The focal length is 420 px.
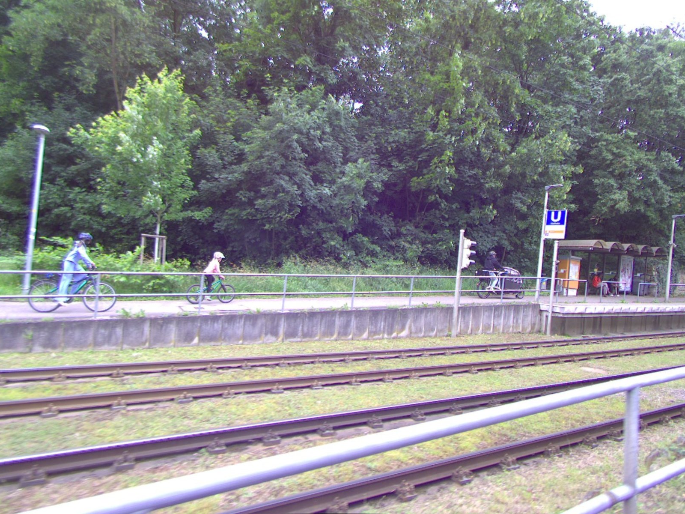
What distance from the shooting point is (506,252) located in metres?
22.9

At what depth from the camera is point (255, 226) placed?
665 inches

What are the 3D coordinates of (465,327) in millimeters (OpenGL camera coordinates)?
(3923, -2144, -13484)

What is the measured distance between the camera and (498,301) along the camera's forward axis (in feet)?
46.9

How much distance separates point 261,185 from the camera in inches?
620

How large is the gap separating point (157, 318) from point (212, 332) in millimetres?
1191

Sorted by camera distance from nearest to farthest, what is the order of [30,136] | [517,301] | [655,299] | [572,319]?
[517,301] → [572,319] → [30,136] → [655,299]

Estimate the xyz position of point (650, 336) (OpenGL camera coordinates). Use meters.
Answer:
(11.03, -2.72, -15.23)

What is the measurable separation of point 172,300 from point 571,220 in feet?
79.5

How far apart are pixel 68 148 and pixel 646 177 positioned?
1118 inches

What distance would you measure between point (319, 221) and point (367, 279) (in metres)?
2.85

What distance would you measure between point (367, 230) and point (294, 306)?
1013 centimetres

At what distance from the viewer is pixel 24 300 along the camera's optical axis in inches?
339

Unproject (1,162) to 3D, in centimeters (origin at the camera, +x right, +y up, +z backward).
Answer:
(-1715, 458, -2103)

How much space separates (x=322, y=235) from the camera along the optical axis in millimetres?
16030

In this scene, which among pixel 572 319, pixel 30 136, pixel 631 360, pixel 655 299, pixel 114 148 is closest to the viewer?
pixel 631 360

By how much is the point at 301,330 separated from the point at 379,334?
7.70ft

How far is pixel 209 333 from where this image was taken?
9280mm

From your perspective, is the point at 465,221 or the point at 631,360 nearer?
the point at 631,360

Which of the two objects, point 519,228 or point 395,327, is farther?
point 519,228

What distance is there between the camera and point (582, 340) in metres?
13.5

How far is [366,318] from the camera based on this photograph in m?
11.4
